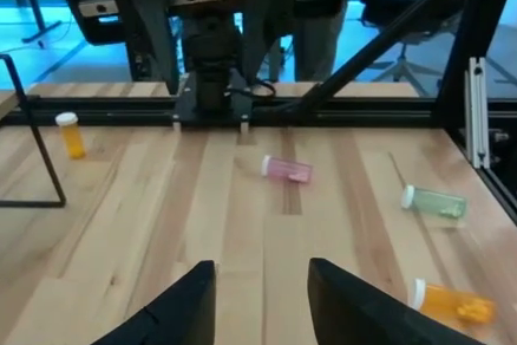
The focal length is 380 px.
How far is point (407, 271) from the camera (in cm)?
37.1
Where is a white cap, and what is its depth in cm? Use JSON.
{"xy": [65, 118], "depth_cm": 52.3}
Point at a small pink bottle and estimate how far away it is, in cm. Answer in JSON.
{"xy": [281, 169], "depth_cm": 49.0}
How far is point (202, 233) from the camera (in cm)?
42.3
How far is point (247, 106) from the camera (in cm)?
60.9
